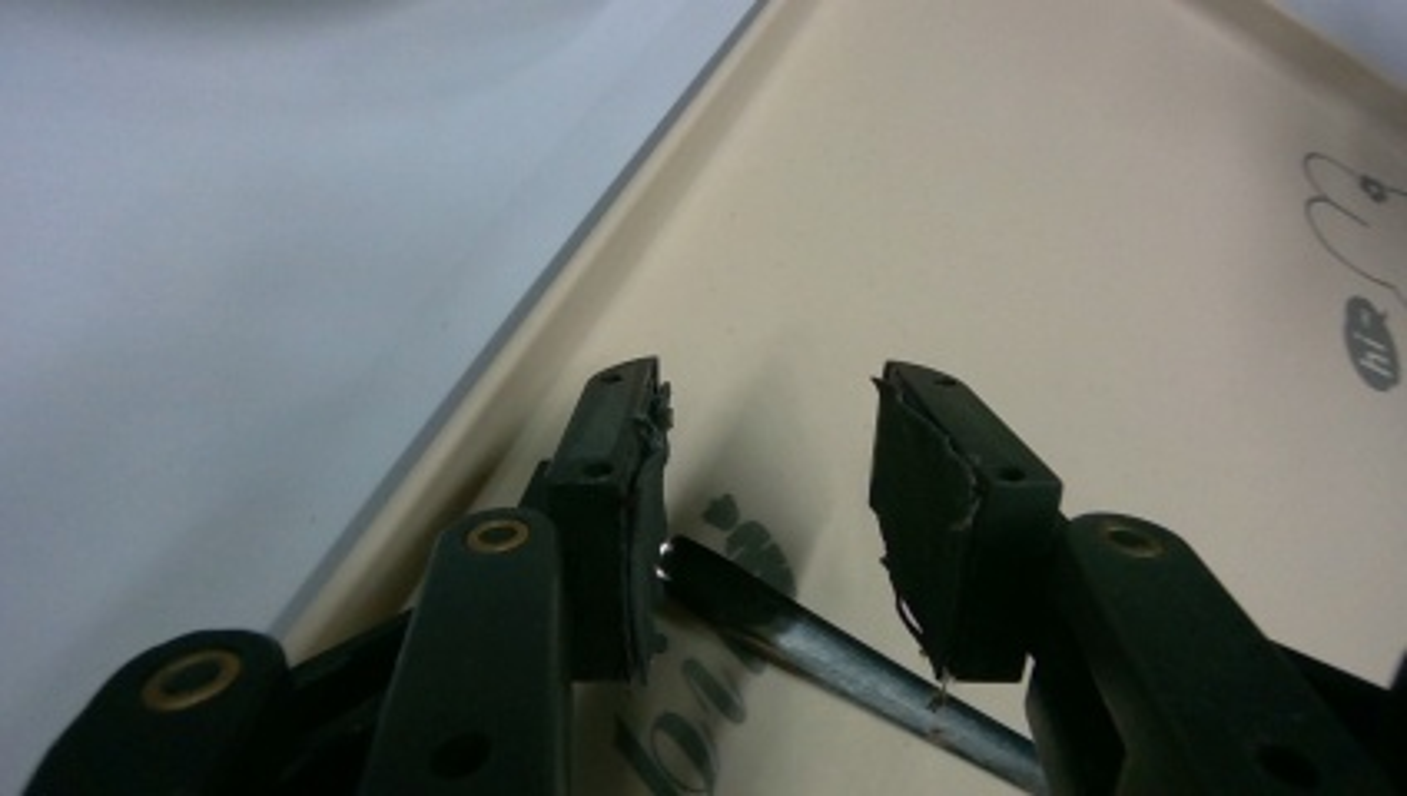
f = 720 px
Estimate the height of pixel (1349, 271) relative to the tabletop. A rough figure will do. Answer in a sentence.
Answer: Relative to the tabletop, the height of pixel (1349, 271) is 0 inches.
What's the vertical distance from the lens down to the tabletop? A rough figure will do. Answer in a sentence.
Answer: The camera is 4 inches above the tabletop.
